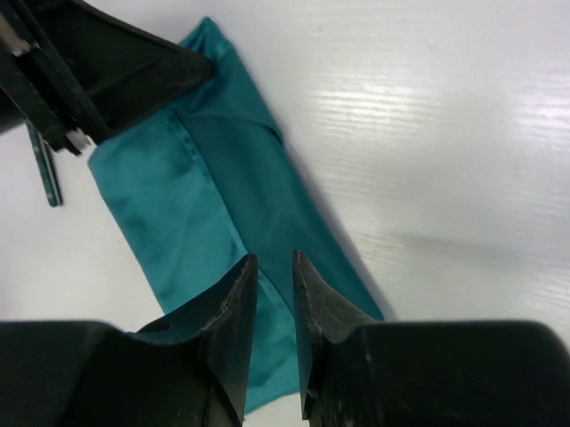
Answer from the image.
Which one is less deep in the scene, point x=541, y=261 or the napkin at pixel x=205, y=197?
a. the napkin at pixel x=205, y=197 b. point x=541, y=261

b.

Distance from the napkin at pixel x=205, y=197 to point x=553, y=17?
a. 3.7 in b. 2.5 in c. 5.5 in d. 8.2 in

d.

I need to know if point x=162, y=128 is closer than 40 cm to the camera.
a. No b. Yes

b.

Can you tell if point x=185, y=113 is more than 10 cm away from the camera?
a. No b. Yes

b.

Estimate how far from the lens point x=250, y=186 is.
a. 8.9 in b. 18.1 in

a.

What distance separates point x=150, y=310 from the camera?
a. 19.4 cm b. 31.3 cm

b.

